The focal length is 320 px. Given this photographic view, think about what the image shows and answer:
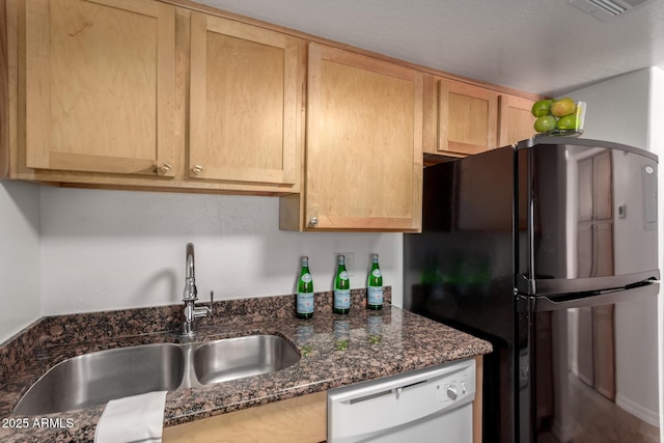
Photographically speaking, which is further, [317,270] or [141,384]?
[317,270]

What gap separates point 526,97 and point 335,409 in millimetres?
1975

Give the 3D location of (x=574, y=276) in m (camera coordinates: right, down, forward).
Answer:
(0.91, 0.21, 1.22)

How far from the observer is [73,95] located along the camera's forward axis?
3.32 ft

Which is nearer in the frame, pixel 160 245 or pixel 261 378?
pixel 261 378

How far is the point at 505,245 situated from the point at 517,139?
91cm

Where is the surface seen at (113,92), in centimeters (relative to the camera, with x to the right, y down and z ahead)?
(-71, -42, 106)

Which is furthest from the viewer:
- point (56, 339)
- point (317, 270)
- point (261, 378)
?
point (317, 270)

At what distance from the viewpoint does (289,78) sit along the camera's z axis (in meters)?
1.31

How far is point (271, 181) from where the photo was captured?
4.18ft

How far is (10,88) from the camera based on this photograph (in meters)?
0.95

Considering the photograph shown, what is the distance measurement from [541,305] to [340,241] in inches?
36.6

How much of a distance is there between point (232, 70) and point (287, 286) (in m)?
0.99

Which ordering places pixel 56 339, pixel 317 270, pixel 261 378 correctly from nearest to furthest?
1. pixel 261 378
2. pixel 56 339
3. pixel 317 270

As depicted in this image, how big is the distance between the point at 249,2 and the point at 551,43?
129 centimetres

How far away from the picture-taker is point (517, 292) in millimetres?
1237

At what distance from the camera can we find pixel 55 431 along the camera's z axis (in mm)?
726

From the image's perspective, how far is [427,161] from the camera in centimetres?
192

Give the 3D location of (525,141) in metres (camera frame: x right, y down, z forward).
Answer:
(0.73, -0.30, 1.22)

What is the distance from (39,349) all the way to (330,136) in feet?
4.40

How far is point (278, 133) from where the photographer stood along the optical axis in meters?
1.29

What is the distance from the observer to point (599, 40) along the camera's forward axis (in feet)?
4.68

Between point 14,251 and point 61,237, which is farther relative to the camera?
point 61,237
